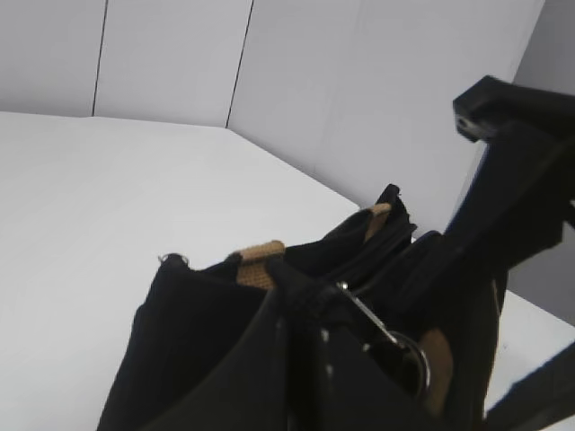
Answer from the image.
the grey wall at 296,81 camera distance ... 38.5 in
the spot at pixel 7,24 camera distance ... 27.7 in
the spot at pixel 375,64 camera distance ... 33.9 in
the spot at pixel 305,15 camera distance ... 37.5 in
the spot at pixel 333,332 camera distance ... 3.6 in
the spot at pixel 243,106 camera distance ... 42.7 in
